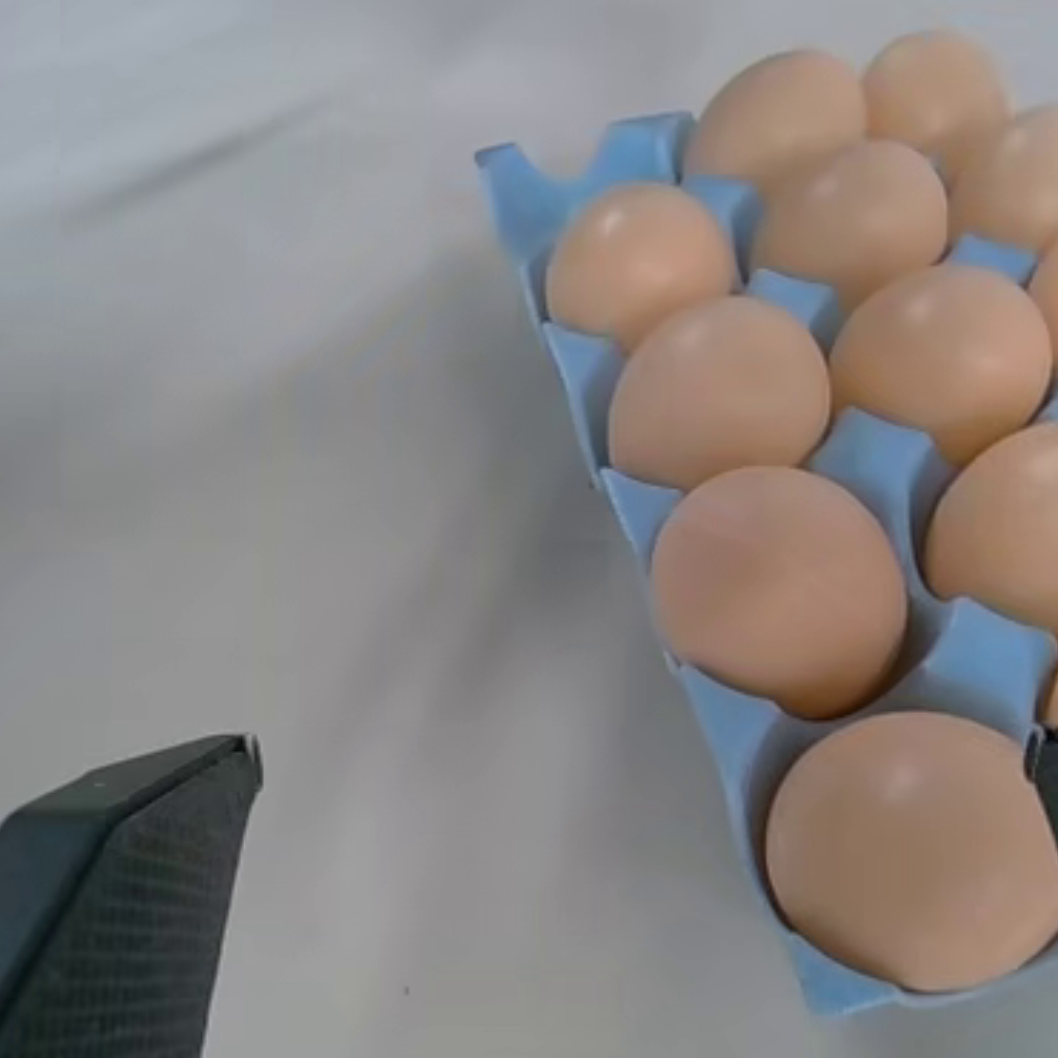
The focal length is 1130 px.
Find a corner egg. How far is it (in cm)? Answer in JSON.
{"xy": [644, 250], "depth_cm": 22.4}
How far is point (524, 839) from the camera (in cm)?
19.5
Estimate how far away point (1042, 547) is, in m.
0.175
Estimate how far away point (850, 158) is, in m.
0.236
